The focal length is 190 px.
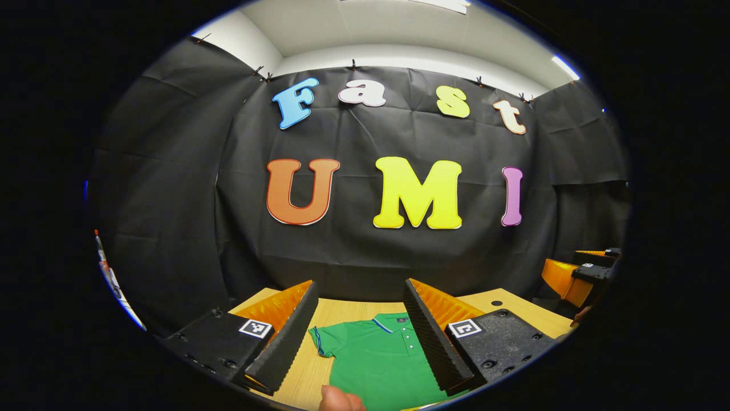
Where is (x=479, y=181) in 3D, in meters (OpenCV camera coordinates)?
(0.503, -0.137, 0.681)

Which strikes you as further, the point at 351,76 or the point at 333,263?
the point at 351,76

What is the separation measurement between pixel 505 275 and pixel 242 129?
1.531m

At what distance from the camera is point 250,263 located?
65.6 cm

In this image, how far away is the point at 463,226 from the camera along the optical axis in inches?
26.18

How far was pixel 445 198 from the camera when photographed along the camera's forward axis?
2.206 feet

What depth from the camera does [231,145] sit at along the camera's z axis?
635 millimetres

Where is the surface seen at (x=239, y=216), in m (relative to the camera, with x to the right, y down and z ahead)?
(-0.528, 0.033, 0.636)

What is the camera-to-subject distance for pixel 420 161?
68.9cm

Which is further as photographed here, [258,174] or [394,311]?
[258,174]

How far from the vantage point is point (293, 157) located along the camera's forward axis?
0.708m

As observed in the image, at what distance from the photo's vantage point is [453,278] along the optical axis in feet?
2.138

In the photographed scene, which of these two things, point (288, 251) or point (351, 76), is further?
point (351, 76)

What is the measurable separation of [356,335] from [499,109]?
1396 mm

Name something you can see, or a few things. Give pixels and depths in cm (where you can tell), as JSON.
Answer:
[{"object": "table", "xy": [342, 313], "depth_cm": 53.3}, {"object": "shirt", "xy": [382, 356]}]

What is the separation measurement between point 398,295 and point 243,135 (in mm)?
1063

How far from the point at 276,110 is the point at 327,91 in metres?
0.279

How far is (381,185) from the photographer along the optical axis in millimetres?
684
